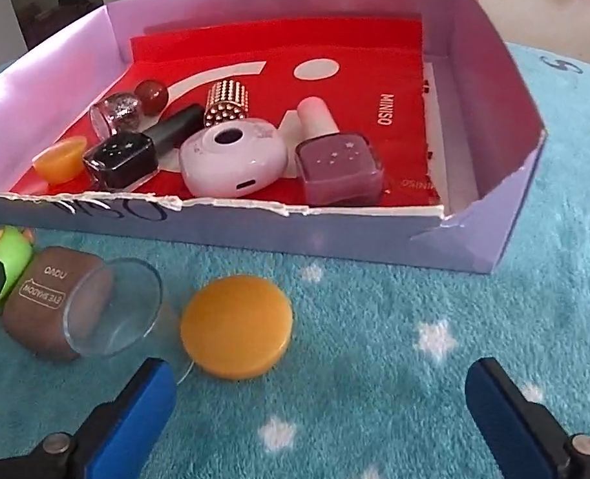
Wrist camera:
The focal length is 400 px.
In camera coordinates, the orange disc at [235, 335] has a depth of 12 cm.
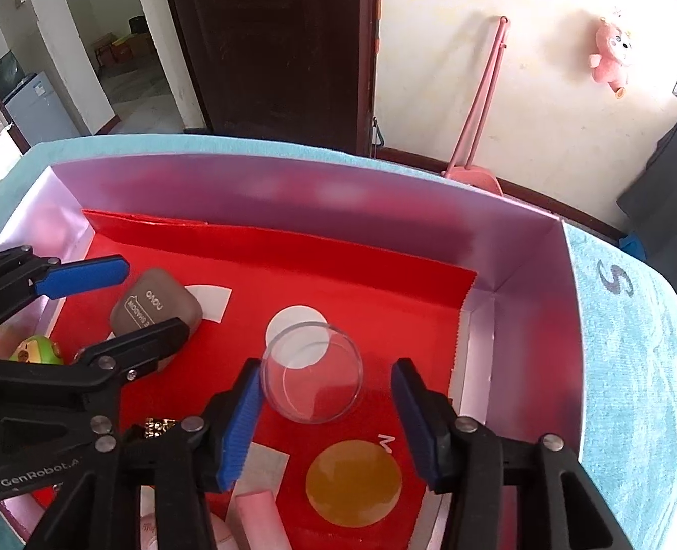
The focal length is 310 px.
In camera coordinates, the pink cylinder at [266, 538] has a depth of 9 cm.
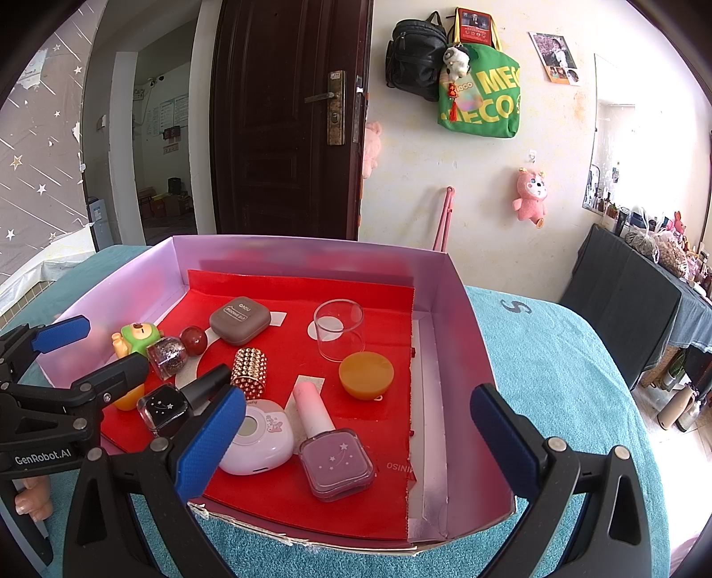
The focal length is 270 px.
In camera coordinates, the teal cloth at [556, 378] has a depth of 19 cm.
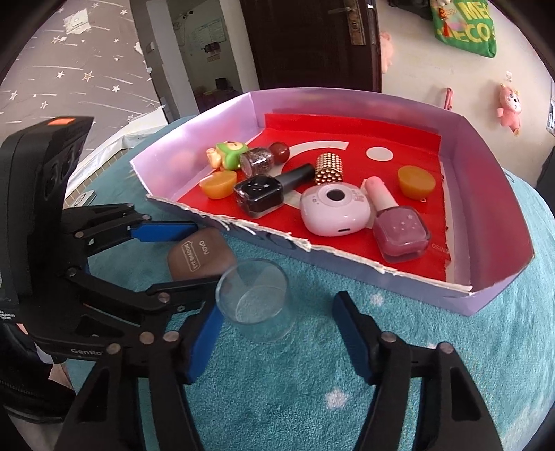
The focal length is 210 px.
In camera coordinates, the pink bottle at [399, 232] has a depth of 12 cm.
